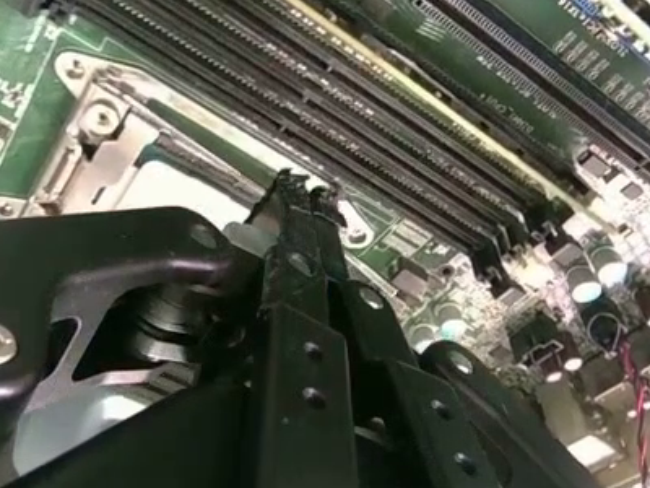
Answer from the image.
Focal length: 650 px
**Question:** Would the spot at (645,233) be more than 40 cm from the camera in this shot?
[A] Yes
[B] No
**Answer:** [B]

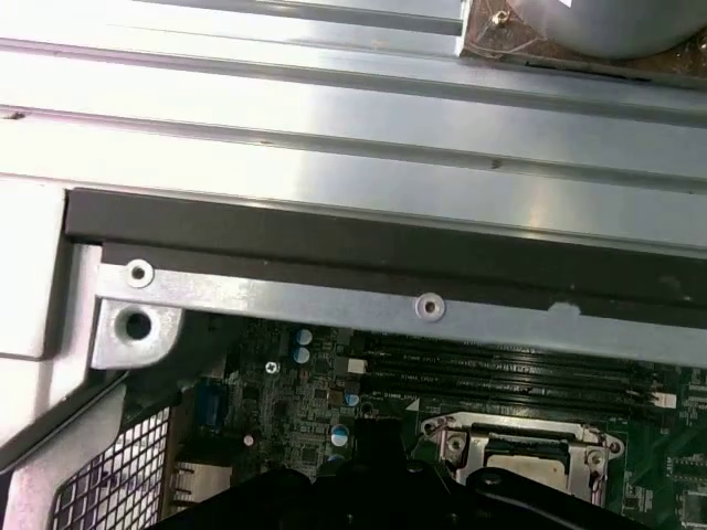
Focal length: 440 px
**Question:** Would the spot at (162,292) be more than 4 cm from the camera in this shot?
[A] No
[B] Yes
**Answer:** [B]

